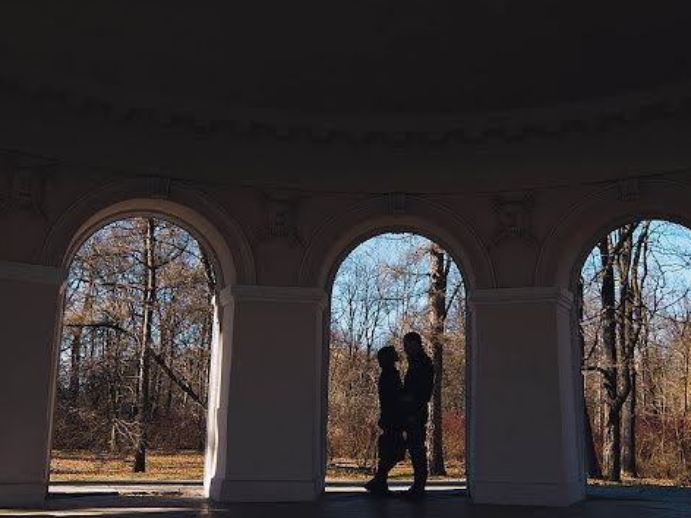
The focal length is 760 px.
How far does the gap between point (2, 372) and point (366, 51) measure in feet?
21.2

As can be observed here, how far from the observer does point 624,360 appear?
55.2ft

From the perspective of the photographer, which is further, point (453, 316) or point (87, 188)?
point (453, 316)

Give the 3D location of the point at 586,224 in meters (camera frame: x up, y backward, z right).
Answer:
(0.53, -11.45, 3.70)

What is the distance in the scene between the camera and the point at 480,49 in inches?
370

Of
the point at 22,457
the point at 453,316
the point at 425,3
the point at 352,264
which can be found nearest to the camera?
the point at 425,3

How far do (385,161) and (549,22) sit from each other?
4022mm

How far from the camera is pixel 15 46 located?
9720 mm

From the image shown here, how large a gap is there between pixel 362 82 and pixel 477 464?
579cm

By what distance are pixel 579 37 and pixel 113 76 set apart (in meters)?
6.15

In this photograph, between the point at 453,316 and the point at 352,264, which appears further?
the point at 352,264

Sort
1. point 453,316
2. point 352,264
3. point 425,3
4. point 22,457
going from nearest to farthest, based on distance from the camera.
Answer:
point 425,3, point 22,457, point 453,316, point 352,264

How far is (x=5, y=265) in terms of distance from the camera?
1072 cm

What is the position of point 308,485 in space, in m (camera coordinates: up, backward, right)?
(-3.28, -11.22, -0.52)

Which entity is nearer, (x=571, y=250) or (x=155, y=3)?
(x=155, y=3)

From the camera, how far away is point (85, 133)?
11.2 m

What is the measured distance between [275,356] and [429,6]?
570cm

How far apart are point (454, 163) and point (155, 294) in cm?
921

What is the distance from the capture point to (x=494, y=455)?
11.2m

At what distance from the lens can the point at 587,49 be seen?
30.5 feet

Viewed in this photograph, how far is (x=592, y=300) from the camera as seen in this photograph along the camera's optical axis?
19588 millimetres

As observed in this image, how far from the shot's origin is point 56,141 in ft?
36.5

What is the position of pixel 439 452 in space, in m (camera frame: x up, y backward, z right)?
(-4.48, -17.62, 2.21)
